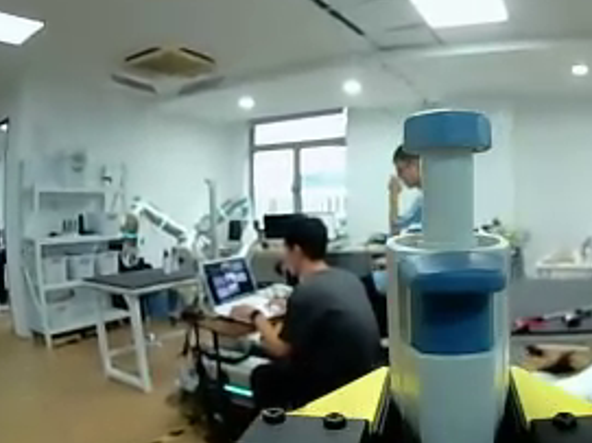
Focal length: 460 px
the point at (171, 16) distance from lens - 313.0 cm
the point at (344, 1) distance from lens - 292.0 cm
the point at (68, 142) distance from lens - 449.9 cm
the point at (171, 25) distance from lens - 328.6 cm
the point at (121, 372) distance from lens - 319.8 cm
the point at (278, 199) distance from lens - 601.4 cm
